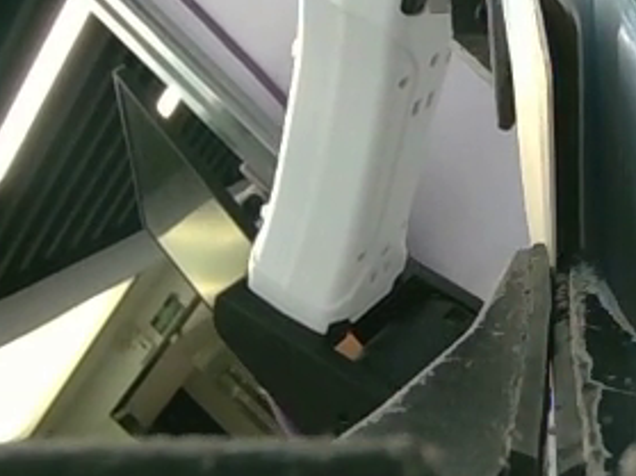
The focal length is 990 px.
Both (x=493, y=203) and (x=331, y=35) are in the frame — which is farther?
(x=493, y=203)

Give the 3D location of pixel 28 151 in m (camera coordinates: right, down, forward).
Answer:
(-1.094, -0.352, 4.230)

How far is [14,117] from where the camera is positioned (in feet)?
13.126

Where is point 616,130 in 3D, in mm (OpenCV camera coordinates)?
(40, -14, 129)

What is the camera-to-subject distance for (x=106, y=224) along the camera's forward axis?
16.971ft

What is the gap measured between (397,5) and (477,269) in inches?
18.83

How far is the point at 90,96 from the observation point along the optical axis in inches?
165.02

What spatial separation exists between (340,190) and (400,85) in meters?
0.058

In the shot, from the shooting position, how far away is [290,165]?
0.443 metres

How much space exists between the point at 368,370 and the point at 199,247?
0.377 meters

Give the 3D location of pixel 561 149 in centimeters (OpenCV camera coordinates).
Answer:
(3.5, -1.3, 13.9)

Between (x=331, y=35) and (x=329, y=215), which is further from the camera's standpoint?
(x=329, y=215)

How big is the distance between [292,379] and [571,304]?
0.375 metres

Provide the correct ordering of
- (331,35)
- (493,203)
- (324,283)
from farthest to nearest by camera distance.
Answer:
(493,203), (324,283), (331,35)

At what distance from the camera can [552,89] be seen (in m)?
0.137

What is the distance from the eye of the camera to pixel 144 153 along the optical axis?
83.0cm

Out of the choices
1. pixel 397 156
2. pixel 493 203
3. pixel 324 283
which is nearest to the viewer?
pixel 397 156

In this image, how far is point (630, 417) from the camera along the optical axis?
8.1cm

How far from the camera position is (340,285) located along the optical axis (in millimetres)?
464

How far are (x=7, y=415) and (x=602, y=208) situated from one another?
5087 mm

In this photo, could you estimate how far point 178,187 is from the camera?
2.612ft

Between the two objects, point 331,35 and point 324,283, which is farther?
point 324,283
